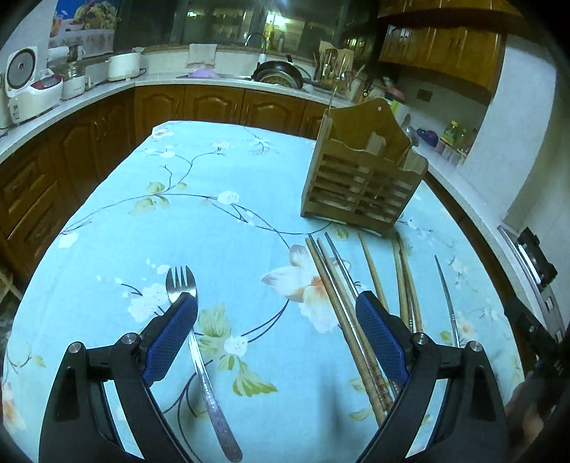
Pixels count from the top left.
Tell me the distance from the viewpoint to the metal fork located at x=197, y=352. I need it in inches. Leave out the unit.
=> 5.9
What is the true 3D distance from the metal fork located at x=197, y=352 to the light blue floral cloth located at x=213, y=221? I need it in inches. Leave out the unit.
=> 6.1
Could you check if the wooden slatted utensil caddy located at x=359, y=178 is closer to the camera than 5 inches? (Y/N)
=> N
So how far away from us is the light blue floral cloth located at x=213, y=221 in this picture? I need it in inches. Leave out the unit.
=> 10.2
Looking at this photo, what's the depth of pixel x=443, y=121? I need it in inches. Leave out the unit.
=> 39.1
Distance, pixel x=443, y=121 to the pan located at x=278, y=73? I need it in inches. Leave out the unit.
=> 44.2
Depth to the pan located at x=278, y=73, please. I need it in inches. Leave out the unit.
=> 40.9
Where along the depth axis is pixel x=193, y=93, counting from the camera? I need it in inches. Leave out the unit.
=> 39.8
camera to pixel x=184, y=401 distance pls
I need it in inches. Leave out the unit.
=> 4.6
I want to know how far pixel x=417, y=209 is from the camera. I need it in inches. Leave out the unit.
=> 16.2
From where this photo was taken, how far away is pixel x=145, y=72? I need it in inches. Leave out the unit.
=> 47.5
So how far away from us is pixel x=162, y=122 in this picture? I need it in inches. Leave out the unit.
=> 44.0
